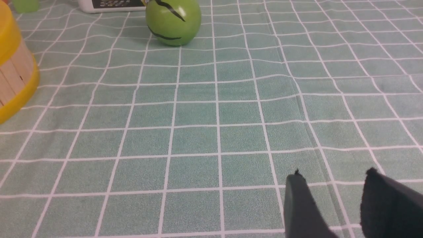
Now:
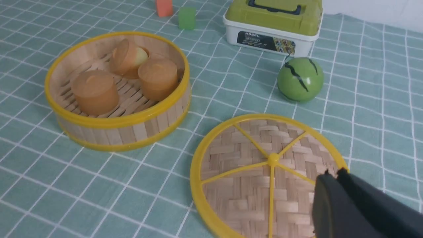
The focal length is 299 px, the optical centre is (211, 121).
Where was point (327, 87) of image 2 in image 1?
[211, 25]
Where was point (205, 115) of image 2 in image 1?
[62, 85]
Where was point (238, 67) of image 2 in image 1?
[100, 30]
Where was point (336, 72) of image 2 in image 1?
[216, 13]
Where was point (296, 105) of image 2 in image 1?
[180, 48]
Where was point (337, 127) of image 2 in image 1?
[232, 56]
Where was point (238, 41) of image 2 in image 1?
[95, 6]
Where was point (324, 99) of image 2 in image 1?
[210, 37]
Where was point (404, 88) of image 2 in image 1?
[289, 10]
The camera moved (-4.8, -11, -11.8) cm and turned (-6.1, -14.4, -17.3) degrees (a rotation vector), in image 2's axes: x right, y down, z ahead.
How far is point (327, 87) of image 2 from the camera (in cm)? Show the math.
In image 1: (211, 25)
Lens distortion: small
Without the rotation = (211, 25) rotated by (6.1, 14.4, 17.3) degrees = (325, 0)
Shift in y = 0 - 87 = -87 px
Pixels from centre = 0 - 121 = -121 px
Depth = (focal length * move down - pixels from centre * move ahead) / shift = (299 * (-11) - (-121) * (-11.8)) / (-87) = (-3289 - 1427.8) / (-87) = -4716.8 / (-87) = 54.2 cm
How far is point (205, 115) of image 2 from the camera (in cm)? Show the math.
In image 1: (62, 85)
Lens distortion: small
Without the rotation = (62, 85) rotated by (6.1, 14.4, 17.3) degrees = (164, 27)
Shift in y = 27 - 115 = -88 px
Pixels from centre = 27 - 121 = -94 px
Depth = (focal length * move down - pixels from centre * move ahead) / shift = (299 * (-11) - (-94) * (-11.8)) / (-88) = (-3289 - 1109.2) / (-88) = -4398.2 / (-88) = 50.0 cm
